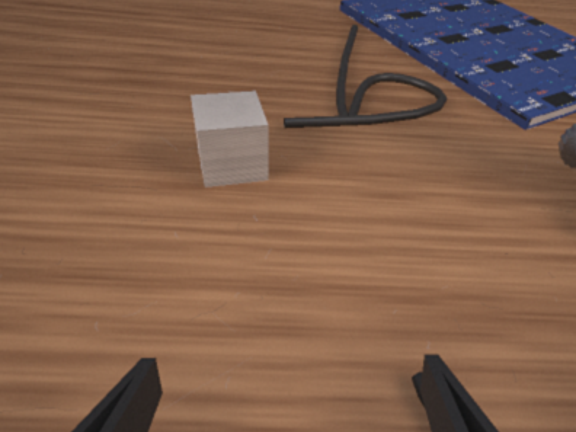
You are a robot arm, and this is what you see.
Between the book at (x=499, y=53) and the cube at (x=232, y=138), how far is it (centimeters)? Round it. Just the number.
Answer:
27
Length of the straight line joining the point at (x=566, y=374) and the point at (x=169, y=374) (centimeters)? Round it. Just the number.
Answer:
16
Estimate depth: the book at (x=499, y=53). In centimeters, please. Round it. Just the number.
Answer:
38
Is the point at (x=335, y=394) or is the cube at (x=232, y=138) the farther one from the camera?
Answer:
cube at (x=232, y=138)
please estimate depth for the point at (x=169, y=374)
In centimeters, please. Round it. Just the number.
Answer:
17
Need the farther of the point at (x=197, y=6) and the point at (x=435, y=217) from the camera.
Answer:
point at (x=197, y=6)
